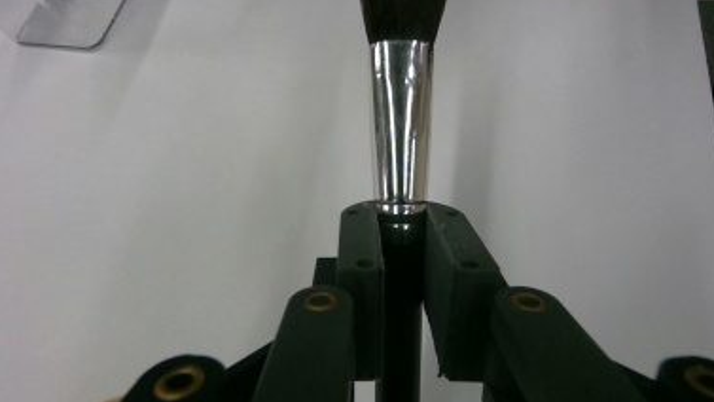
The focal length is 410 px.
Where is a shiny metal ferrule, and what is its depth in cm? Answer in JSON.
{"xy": [400, 57], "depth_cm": 8.2}
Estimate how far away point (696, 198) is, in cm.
15.9
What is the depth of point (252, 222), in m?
0.176
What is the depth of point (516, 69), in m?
0.191
